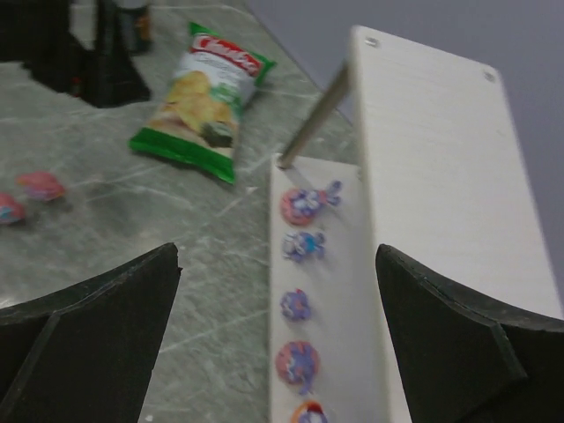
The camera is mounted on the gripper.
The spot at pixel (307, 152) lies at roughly 71.1 centimeters from the camera.
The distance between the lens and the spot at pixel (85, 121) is 58.2 centimeters.
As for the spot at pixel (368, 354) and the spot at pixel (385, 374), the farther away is the spot at pixel (368, 354).
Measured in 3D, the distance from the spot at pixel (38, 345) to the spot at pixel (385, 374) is 23.3 centimeters.
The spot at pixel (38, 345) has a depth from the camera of 6.7 centimeters.
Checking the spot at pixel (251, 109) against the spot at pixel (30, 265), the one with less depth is the spot at pixel (30, 265).
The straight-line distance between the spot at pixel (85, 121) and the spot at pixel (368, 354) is 60.5 centimeters.
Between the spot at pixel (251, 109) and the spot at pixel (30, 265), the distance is 45.8 centimeters.
